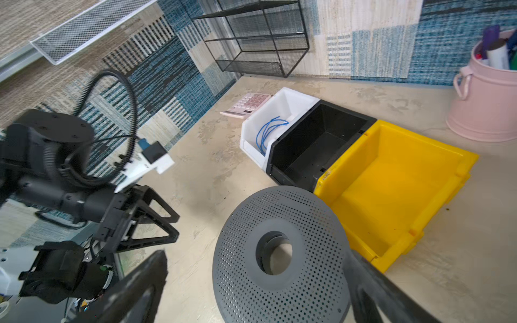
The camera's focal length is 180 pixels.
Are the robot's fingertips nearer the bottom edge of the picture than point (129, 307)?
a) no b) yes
a

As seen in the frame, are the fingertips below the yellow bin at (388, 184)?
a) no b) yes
b

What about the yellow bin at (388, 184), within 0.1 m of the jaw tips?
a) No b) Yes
a

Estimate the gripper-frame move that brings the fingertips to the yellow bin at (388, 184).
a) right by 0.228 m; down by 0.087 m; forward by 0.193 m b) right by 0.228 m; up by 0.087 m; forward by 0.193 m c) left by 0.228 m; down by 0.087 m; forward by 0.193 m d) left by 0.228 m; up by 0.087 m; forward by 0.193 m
a

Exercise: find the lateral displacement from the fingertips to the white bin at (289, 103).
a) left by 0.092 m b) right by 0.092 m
b

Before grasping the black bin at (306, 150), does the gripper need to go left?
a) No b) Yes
a

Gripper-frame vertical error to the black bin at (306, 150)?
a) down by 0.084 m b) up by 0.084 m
a

